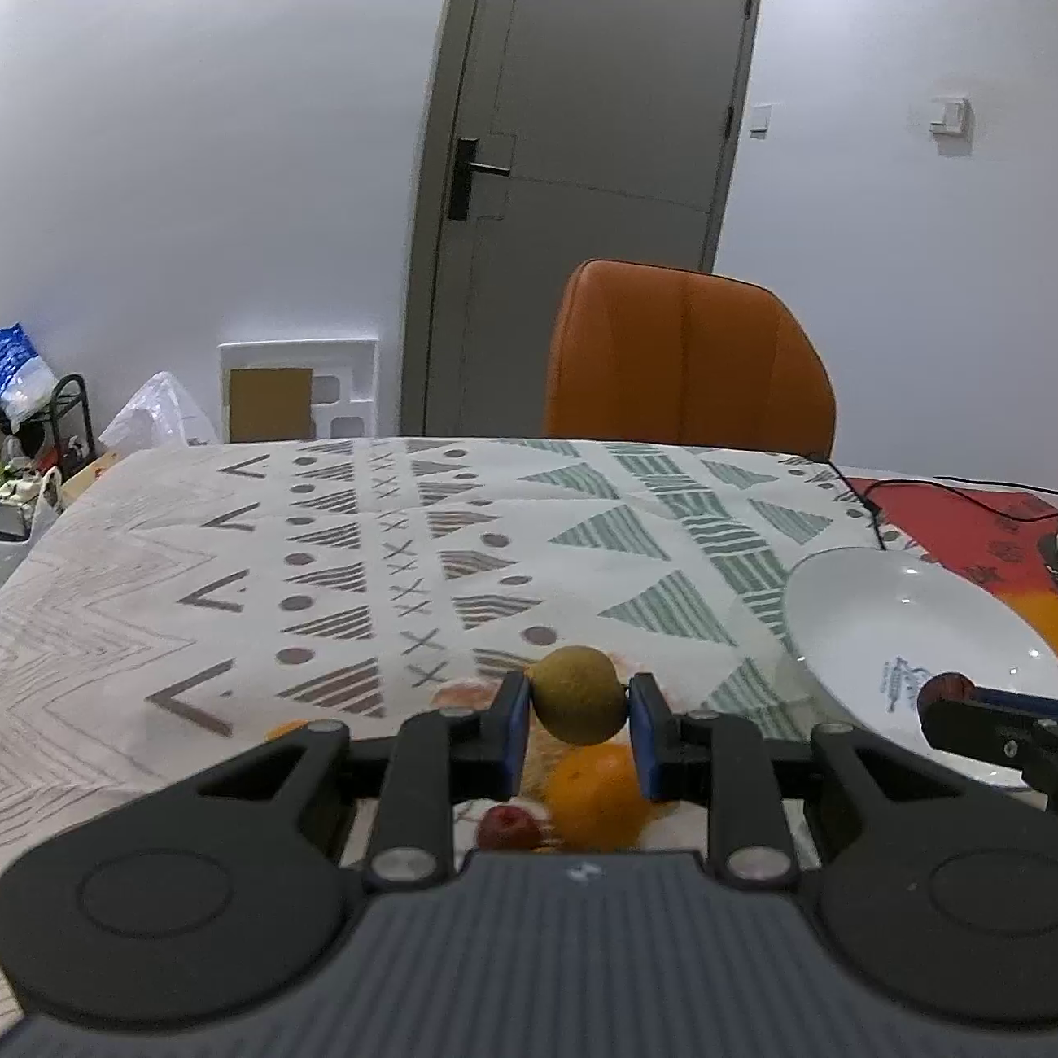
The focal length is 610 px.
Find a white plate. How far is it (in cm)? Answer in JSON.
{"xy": [875, 622], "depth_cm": 35.7}
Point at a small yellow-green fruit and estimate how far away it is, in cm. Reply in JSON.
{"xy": [581, 706], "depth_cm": 14.0}
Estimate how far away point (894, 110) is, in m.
0.914
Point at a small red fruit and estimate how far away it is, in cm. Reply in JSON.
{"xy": [509, 828], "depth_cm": 19.6}
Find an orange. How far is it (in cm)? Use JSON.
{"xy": [595, 802], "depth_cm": 19.9}
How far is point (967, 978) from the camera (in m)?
0.036
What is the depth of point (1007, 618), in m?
0.336
